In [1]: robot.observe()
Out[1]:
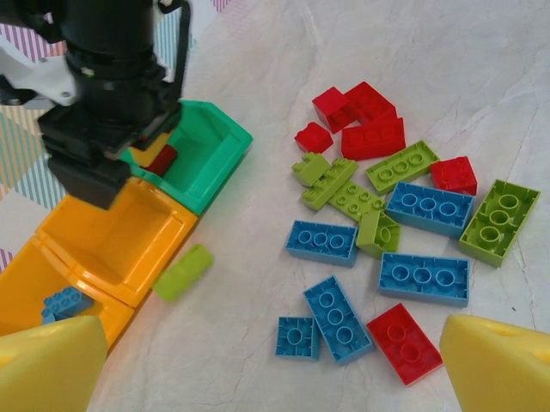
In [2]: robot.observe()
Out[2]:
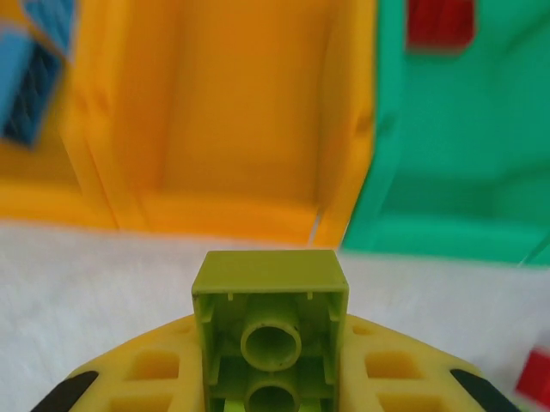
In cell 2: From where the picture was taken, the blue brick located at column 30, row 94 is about 20 cm away.
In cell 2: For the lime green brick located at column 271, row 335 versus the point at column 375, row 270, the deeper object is the point at column 375, row 270.
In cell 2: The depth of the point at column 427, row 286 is 22 cm.
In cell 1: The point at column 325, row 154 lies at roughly 39 cm from the camera.
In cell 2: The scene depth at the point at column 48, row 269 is 21 cm.
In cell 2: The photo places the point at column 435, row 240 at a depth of 18 cm.
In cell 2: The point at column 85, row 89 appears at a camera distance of 14 cm.
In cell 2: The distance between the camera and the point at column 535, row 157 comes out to 19 cm.
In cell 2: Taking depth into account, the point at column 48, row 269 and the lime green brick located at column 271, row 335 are 20 cm apart.
